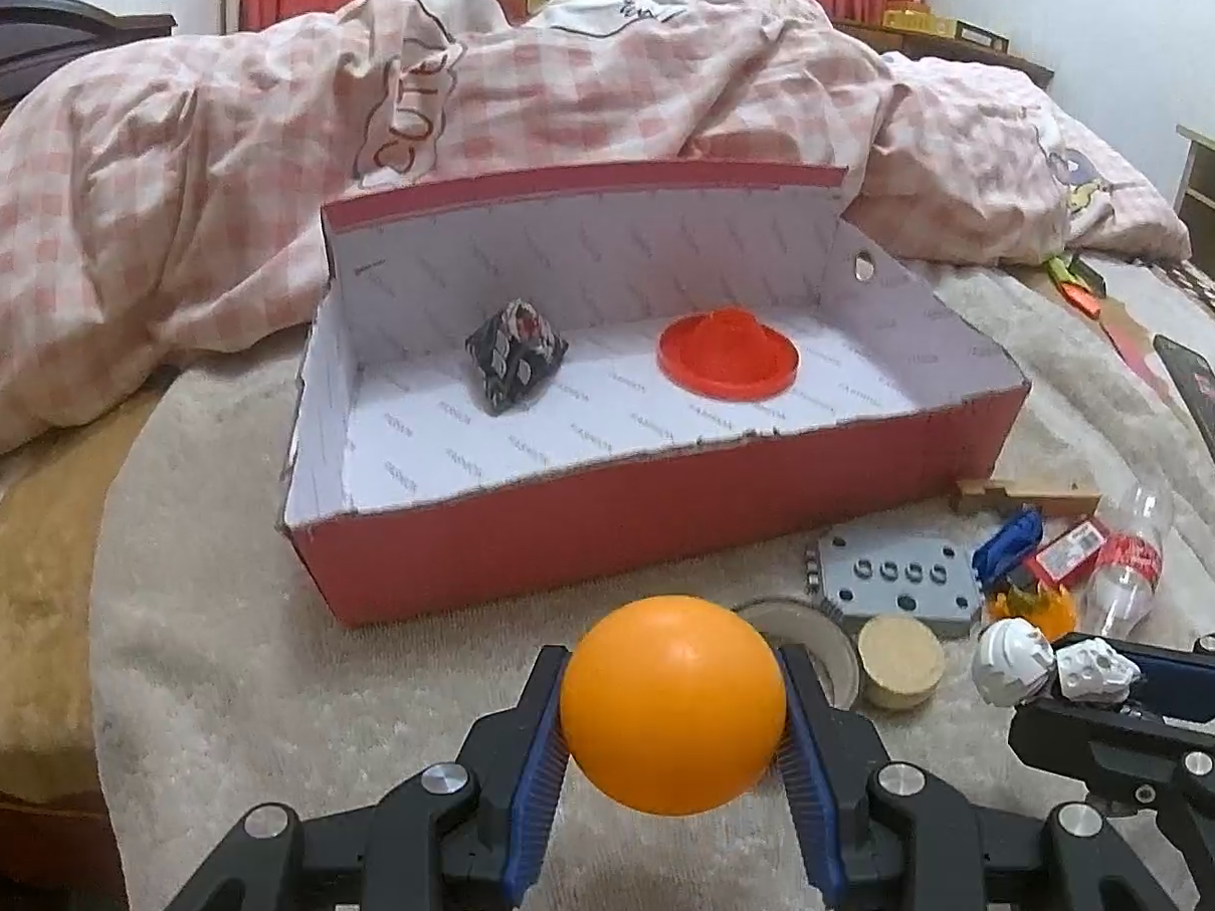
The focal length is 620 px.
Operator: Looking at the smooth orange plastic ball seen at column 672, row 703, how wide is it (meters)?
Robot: 0.038 meters
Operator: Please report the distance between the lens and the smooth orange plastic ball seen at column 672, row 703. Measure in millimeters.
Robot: 91 millimeters
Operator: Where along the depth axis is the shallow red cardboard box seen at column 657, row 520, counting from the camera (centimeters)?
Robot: 20.0 centimeters
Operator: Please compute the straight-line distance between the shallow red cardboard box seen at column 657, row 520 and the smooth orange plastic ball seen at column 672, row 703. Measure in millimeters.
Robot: 112 millimeters
